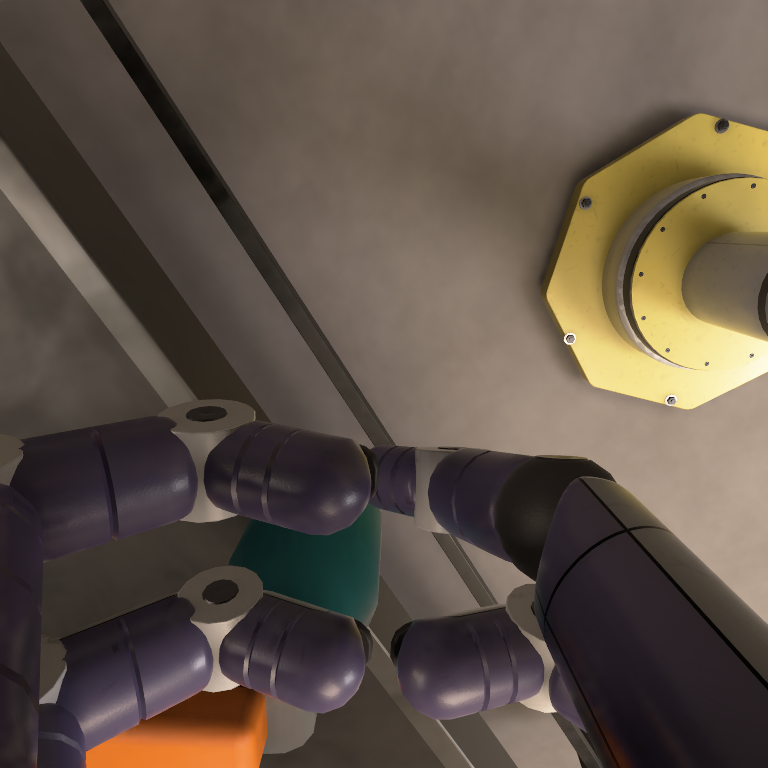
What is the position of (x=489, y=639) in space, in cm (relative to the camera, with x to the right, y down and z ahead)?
(3.0, 7.3, 14.2)

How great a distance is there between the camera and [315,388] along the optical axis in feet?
3.84

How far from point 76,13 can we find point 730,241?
1277 mm

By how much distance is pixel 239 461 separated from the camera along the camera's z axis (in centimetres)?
12.3

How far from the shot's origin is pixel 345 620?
0.482 ft

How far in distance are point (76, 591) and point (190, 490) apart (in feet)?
0.89

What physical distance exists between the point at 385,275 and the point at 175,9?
642 mm

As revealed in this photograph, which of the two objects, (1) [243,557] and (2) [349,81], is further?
(2) [349,81]

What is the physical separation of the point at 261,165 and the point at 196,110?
0.16 m

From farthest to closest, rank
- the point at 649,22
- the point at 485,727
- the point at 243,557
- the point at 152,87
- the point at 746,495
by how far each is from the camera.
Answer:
the point at 746,495 → the point at 649,22 → the point at 152,87 → the point at 485,727 → the point at 243,557

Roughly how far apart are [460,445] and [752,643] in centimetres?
115.5

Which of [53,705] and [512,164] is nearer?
[53,705]

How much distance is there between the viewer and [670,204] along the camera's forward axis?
0.90m

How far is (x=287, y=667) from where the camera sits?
5.35 inches

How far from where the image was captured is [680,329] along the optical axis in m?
0.94

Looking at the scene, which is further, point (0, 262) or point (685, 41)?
point (685, 41)

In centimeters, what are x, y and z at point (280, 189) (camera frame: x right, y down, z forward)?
(-21.8, -40.9, 104.2)

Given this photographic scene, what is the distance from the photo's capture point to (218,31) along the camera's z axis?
0.96 meters

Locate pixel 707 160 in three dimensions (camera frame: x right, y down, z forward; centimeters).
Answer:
(62.6, -43.2, 95.8)

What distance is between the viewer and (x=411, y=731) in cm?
34.7

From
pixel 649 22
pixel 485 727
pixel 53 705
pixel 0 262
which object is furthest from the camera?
pixel 649 22

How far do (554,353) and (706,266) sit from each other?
34.9 cm

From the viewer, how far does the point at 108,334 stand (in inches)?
10.56
